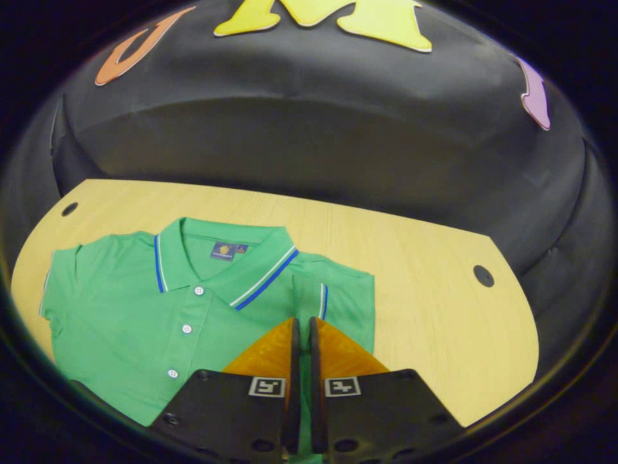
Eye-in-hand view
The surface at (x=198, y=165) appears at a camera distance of 32 cm.
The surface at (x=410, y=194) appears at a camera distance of 35 cm.
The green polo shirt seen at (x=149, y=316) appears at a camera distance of 13 cm.
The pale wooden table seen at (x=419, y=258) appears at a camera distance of 27 cm.
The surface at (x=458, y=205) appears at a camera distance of 35 cm.
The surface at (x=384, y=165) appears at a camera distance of 31 cm.
